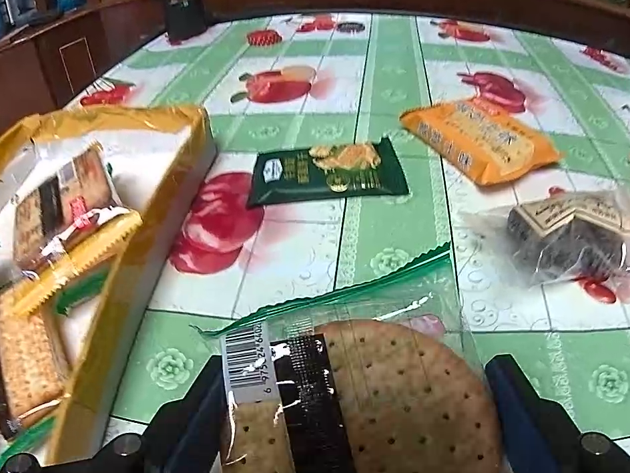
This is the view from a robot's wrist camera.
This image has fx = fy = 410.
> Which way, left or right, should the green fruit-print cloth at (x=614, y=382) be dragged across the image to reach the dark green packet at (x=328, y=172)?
Left
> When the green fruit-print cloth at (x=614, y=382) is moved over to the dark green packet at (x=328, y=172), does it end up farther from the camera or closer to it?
Farther
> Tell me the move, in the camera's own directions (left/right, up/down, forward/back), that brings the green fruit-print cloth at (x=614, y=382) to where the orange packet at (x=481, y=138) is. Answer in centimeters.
Left by 3.9 cm, up by 13.2 cm and forward by 9.5 cm
